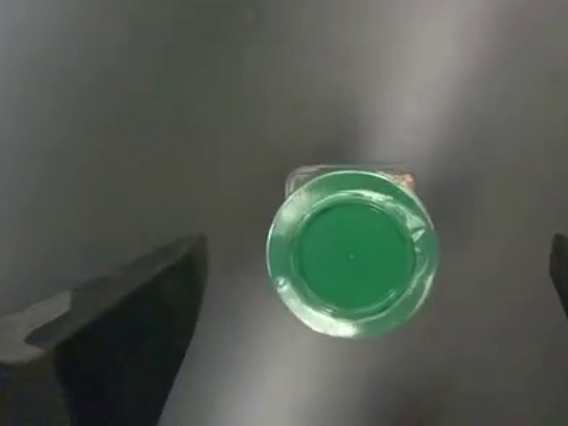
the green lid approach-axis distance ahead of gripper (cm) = 0.8
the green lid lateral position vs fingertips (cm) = 0.7 to the left
